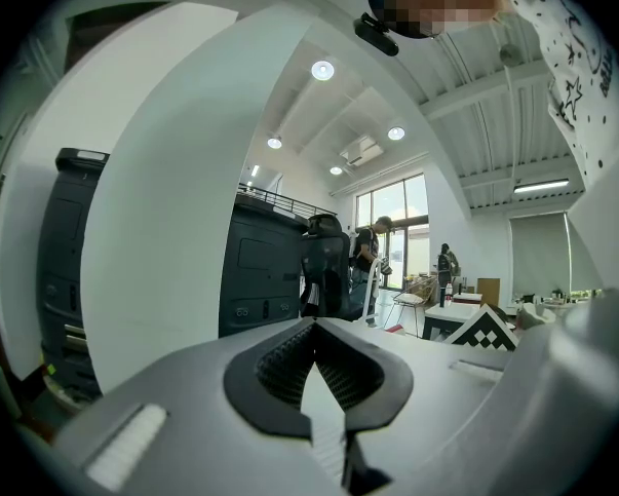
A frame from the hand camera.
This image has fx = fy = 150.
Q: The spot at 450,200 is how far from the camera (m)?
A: Approx. 3.492 m
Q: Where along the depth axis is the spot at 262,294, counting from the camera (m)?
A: Approx. 0.666 m
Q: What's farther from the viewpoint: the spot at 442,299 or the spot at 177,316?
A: The spot at 442,299
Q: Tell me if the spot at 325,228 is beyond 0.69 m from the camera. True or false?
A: True
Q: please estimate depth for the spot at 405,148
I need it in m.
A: Approx. 4.227 m
